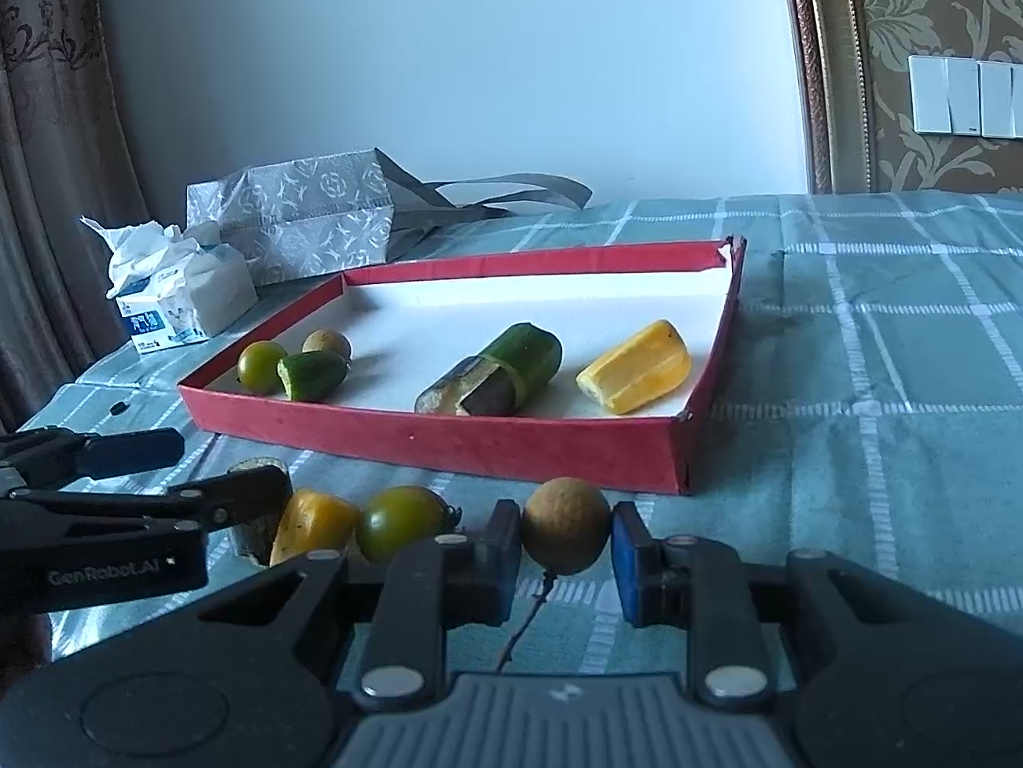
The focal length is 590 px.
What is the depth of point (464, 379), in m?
0.254
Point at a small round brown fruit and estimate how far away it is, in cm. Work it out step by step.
Location: (565, 515)
Edges: (566, 478), (566, 574)
Apparent size = 574 - 478 = 96 px
True size: about 2.2 cm
Distance from the camera = focal length * true size / apparent size = 590 * 2.2 / 96 = 13.5 cm
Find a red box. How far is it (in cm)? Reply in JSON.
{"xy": [622, 283], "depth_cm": 37.9}
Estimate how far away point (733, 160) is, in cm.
69.6
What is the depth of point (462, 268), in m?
0.421
